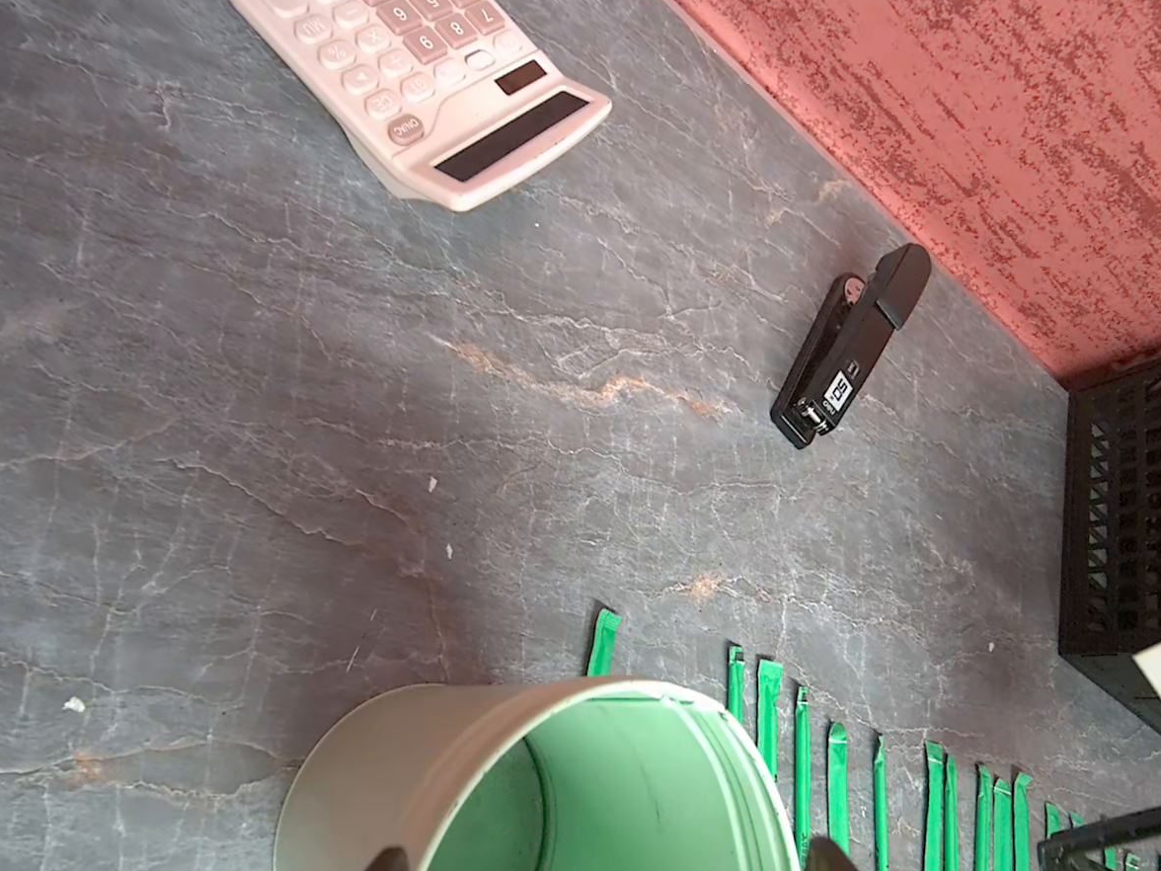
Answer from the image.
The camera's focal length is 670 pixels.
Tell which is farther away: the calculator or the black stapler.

the black stapler

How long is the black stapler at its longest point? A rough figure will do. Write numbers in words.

fifteen centimetres

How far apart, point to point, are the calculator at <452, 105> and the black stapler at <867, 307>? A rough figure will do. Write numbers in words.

twenty-seven centimetres

